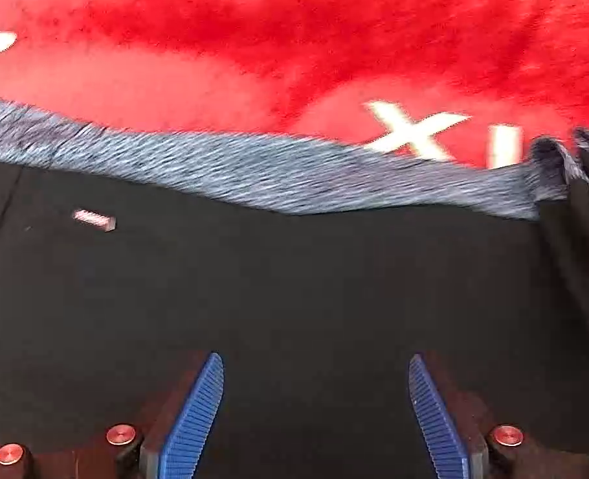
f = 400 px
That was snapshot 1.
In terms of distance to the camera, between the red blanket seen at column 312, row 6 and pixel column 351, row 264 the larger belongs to the red blanket seen at column 312, row 6.
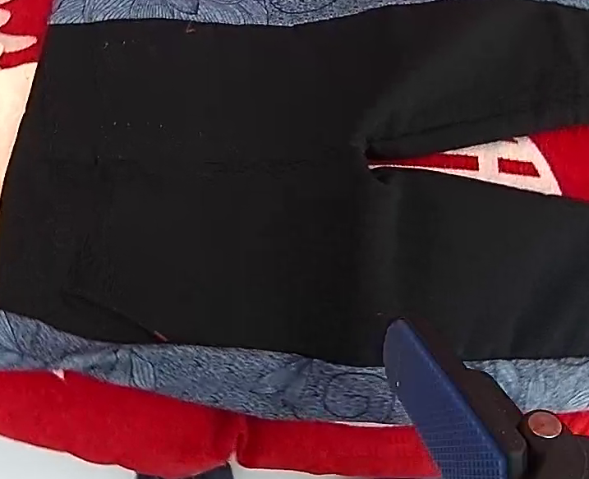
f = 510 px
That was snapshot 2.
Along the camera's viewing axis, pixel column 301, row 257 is 36.7 cm out.
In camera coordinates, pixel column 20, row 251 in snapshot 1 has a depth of 16.6 cm.
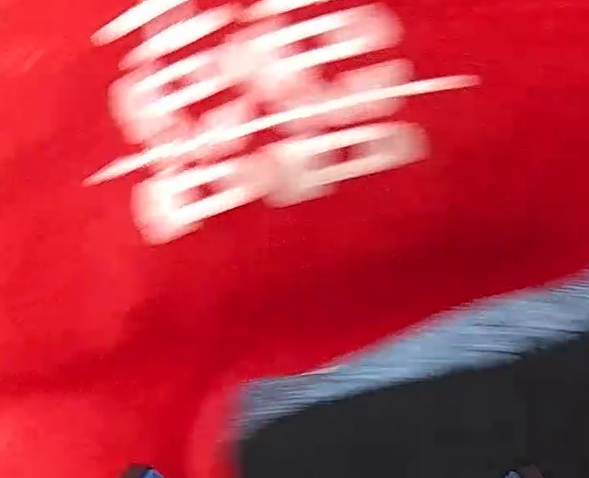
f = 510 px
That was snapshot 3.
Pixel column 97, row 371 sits 35.7 cm from the camera.
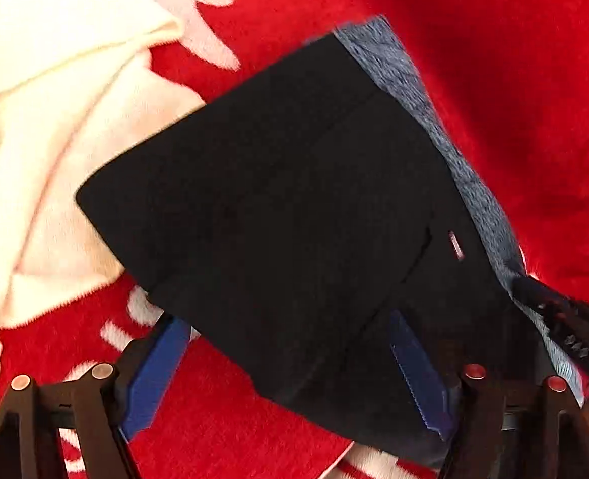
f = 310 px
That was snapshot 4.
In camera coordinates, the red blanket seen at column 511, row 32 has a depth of 15.9 cm.
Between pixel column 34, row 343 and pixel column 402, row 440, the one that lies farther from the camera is pixel column 402, row 440.
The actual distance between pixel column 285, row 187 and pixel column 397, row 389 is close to 11.6 cm.
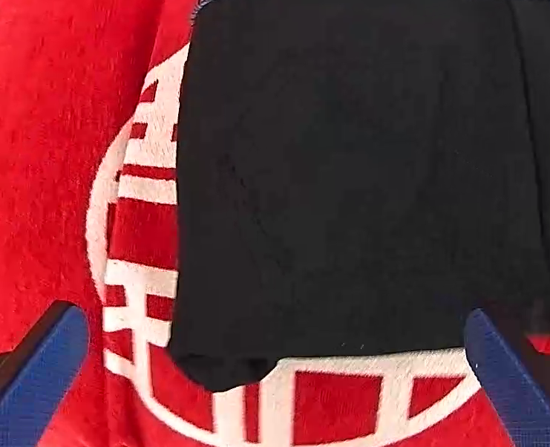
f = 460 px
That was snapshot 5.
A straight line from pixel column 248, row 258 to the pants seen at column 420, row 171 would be 8.4 cm long.
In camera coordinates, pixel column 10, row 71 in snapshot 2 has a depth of 40.4 cm.
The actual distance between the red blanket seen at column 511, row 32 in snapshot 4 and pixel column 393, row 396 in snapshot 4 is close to 27.3 cm.
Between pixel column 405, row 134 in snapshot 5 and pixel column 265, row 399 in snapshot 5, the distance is 17.8 cm.
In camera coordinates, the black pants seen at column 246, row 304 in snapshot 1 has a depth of 17.0 cm.
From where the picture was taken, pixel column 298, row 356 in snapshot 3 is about 34.8 cm away.
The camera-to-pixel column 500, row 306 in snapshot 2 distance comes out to 35.3 cm.
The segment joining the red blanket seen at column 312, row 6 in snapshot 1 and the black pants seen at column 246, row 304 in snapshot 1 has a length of 17.5 cm.
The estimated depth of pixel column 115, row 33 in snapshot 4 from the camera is 10.9 cm.
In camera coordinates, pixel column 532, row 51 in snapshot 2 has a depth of 42.4 cm.
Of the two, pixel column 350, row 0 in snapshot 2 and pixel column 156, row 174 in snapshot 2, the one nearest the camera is pixel column 156, row 174 in snapshot 2.
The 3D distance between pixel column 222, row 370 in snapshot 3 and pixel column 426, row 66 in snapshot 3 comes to 24.9 cm.
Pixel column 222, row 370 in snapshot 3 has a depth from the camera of 36.3 cm.
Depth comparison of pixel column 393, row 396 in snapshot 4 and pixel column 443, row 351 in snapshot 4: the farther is pixel column 393, row 396 in snapshot 4.
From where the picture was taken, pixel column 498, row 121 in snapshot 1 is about 22.3 cm away.
